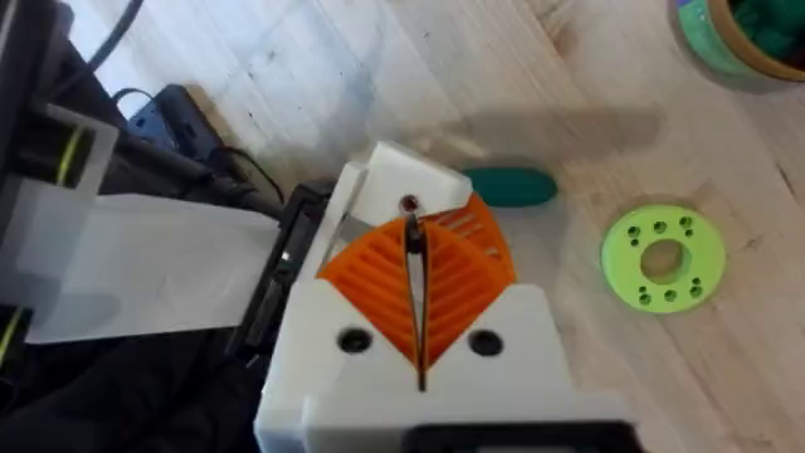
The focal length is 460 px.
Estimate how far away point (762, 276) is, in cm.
37.1
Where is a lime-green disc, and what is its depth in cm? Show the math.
Location: (669, 293)
Opposite edges: (663, 205), (663, 312)
Size in the image = 312 - 205 = 107 px
Actual size: about 8.7 cm
Depth = focal length * actual size / size in the image = 460 * 8.7 / 107 = 37.4 cm
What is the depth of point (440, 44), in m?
0.38
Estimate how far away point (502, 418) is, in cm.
9.1
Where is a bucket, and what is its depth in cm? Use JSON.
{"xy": [722, 44], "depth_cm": 27.9}
